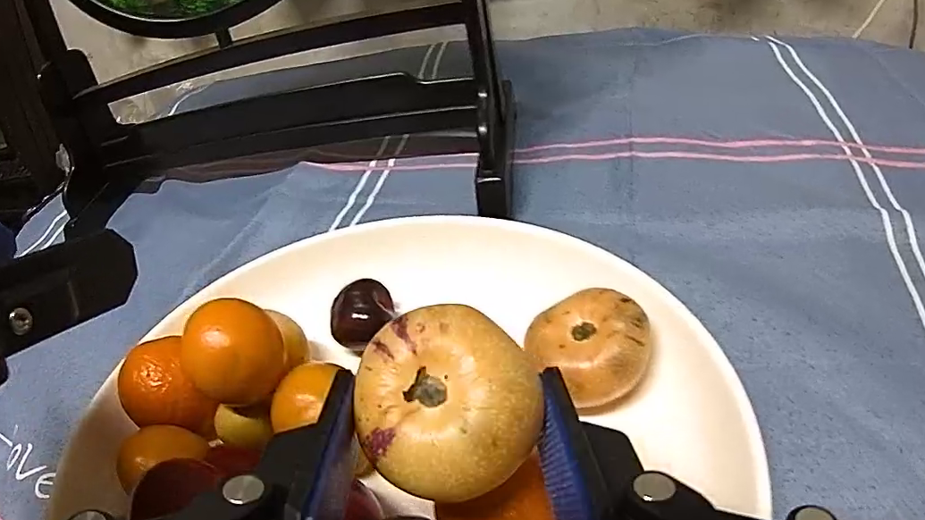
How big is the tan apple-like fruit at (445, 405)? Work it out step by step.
Real size ≈ 4.0 cm
Endpoints: (375, 335), (512, 472)
Size in the image = sqrt((512 - 375)^2 + (472 - 335)^2) = 194 px
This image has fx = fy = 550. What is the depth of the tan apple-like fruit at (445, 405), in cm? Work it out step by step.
Depth = focal length * real size / size in the image = 550 * 4.0 / 194 = 11.3 cm
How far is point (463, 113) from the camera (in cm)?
33.7
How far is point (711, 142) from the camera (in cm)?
29.9
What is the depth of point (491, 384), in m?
0.104
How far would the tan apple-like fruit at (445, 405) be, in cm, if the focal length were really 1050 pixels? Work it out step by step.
Depth = focal length * real size / size in the image = 1050 * 4.0 / 194 = 21.6 cm
